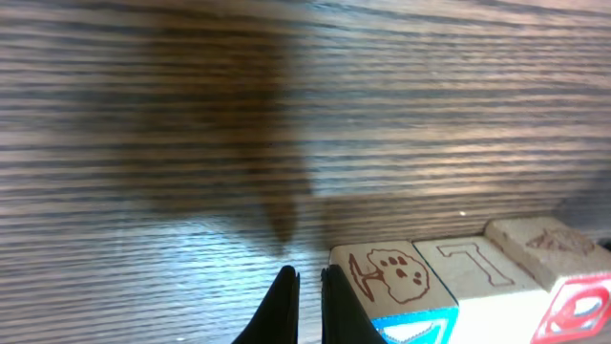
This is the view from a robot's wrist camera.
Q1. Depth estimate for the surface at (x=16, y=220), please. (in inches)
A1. Somewhere near 3.2 in.

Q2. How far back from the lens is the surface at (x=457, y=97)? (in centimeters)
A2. 9.0 cm.

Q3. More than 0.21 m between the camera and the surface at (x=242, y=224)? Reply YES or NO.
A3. NO

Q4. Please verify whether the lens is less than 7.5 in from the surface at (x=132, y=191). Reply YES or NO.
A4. YES

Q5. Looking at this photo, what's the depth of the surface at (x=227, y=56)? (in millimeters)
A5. I'd estimate 74 mm.

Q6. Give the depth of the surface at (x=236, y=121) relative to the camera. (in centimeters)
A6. The camera is 8.1 cm from the surface at (x=236, y=121).

